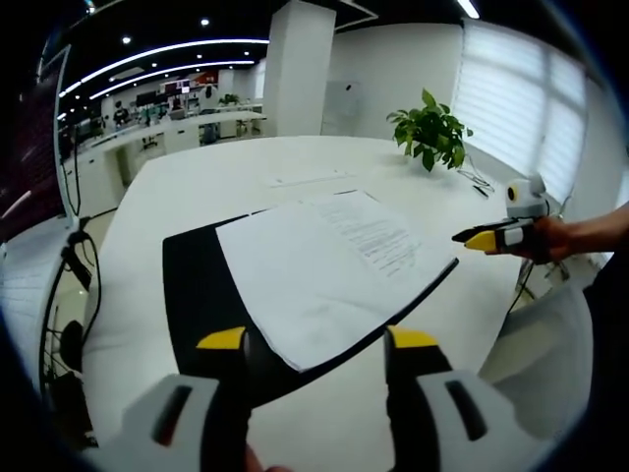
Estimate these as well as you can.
is the point at [347, 131] further away than 2000 mm from cam
Return a boolean.
Answer: True
I'd like the distance from the camera to the point at [272, 79]. Answer in millimeters. A rough figure will do.
Answer: About 2228 mm.
Quick one: depth of the point at [364, 411] (millimeters)? A rough figure will do.
Answer: About 152 mm.
Can you tell me which is farther away, the point at [413, 274] or the point at [312, 342]?
Answer: The point at [413, 274].
How far would I have to move to get from the point at [364, 411] to the point at [202, 206] in a straight line (millimeters)? A rough figure will do.
Answer: About 477 mm.
I'd like to know which is nearer the camera: the point at [345, 197] or the point at [202, 206].
Answer: The point at [202, 206].
